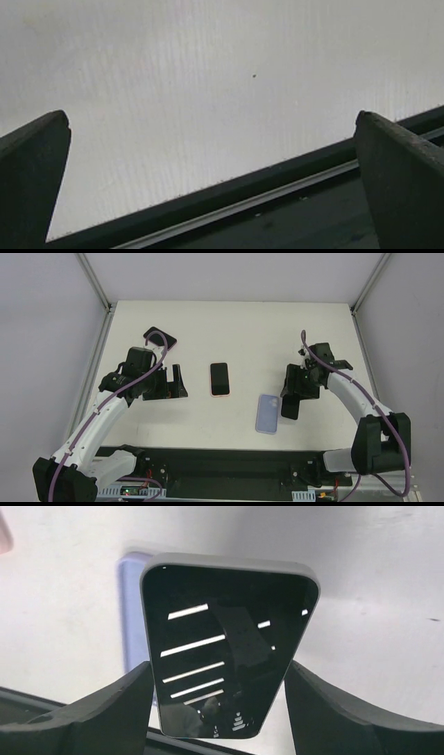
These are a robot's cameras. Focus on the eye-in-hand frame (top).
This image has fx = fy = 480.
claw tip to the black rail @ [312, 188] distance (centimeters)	24.3
